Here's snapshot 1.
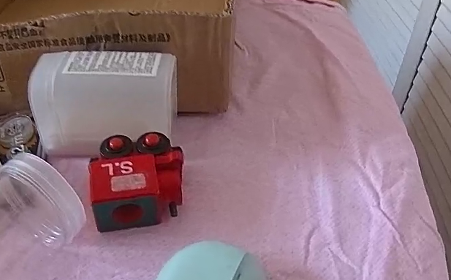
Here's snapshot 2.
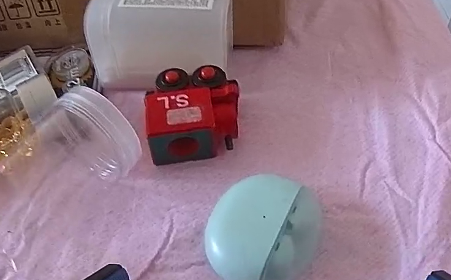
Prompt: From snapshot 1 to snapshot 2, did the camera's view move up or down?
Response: Down

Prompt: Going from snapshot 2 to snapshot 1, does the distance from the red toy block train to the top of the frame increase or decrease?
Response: Increase

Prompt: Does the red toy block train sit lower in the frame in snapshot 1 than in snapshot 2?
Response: Yes

